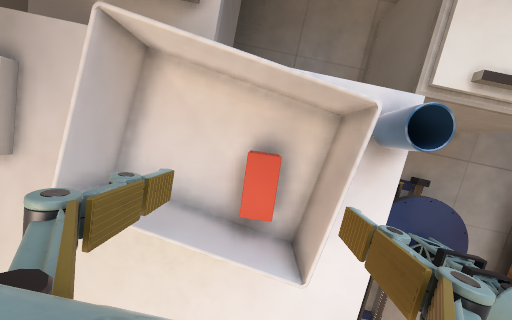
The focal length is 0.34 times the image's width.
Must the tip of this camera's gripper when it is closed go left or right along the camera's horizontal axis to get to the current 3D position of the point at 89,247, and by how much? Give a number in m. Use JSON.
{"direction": "left", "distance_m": 0.094}

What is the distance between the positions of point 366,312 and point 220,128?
158.3cm

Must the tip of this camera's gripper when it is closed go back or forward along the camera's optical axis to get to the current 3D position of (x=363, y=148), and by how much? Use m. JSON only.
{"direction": "forward", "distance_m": 0.069}

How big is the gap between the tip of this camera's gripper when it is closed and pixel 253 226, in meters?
0.234

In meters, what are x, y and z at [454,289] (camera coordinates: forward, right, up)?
(0.093, 0.097, -0.063)

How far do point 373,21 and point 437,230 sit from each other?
3.776ft

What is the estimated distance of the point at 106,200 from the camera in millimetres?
110

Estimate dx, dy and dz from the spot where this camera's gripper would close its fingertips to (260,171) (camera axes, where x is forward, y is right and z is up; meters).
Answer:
(0.138, 0.007, 0.024)

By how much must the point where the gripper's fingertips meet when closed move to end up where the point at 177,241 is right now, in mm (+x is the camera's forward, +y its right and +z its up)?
(95, -121, -81)

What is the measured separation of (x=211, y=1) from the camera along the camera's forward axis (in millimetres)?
549

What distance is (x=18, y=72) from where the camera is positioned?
401mm

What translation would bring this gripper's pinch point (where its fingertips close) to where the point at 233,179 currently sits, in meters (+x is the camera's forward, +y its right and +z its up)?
(0.203, -0.048, 0.003)

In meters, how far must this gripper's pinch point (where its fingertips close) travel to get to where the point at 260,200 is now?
0.147

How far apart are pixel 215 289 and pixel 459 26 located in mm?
1042

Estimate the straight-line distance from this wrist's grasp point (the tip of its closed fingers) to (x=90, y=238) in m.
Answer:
0.129

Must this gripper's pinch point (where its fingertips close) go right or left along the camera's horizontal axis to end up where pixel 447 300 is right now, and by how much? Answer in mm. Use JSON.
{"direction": "right", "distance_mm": 79}

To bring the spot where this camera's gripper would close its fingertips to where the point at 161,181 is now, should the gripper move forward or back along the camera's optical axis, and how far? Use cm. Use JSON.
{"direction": "back", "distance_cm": 2.6}

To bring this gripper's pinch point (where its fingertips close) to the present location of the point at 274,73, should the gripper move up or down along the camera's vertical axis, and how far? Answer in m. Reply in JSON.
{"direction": "up", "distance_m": 0.170}

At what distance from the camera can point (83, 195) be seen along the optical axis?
10.9 cm

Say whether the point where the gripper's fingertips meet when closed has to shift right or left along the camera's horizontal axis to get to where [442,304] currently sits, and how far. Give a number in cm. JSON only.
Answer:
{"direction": "right", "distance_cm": 7.5}
